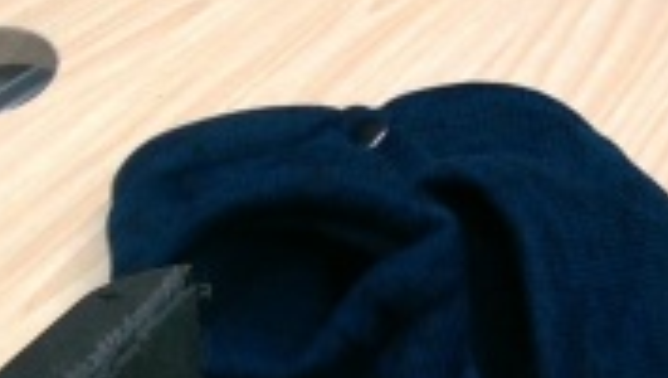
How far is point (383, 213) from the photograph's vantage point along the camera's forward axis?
19.0 cm

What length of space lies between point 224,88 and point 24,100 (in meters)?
0.072

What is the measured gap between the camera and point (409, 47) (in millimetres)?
330

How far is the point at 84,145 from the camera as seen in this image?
0.971 ft

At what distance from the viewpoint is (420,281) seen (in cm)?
17.6

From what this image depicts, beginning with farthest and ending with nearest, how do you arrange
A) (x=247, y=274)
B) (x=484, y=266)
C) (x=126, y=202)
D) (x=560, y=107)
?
(x=560, y=107), (x=126, y=202), (x=247, y=274), (x=484, y=266)

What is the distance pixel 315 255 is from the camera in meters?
0.208

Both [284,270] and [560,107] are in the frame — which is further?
[560,107]

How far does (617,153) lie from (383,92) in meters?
0.098

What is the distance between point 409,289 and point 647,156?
0.153 m

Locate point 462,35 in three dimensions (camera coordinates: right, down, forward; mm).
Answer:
(53, -62, 335)

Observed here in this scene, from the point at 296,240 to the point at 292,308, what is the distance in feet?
0.056

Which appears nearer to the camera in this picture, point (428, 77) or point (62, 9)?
point (428, 77)

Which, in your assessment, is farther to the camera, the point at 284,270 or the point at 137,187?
the point at 137,187

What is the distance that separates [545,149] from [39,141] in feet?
0.561

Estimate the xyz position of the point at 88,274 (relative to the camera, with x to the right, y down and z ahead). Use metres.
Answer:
(-0.073, 0.026, 0.259)

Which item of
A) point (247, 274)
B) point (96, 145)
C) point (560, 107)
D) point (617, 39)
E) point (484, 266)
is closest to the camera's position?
point (484, 266)

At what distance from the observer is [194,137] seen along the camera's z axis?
0.837ft

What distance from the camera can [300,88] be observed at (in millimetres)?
315

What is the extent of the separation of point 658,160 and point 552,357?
138 millimetres

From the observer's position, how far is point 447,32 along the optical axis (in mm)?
337

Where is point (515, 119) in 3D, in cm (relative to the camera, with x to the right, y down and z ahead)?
(5.8, -2.2, 26.0)

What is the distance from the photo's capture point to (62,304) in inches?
9.93
